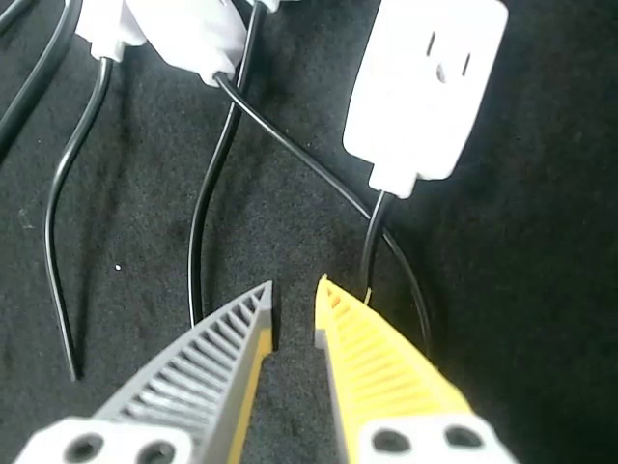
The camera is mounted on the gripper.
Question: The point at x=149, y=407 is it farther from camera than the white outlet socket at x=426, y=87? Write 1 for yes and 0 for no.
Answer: 0

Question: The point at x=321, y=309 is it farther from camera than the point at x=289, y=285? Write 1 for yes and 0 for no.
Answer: 0

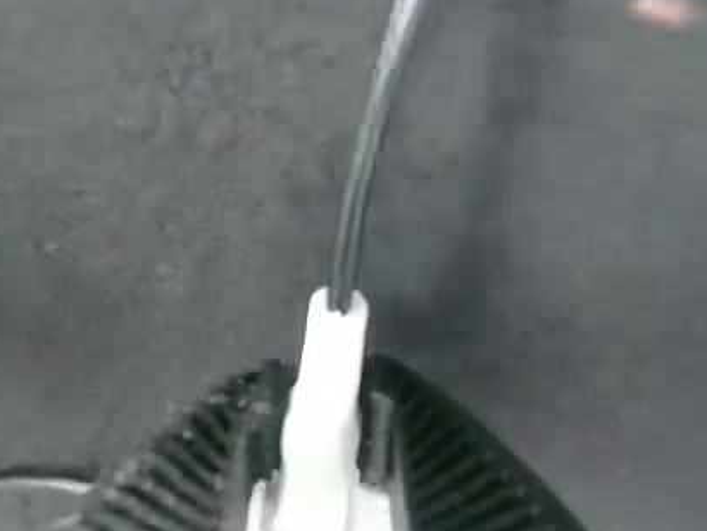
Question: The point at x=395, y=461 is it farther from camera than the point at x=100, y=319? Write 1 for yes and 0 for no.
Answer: 0

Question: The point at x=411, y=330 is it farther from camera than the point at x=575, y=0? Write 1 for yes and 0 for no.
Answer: 1

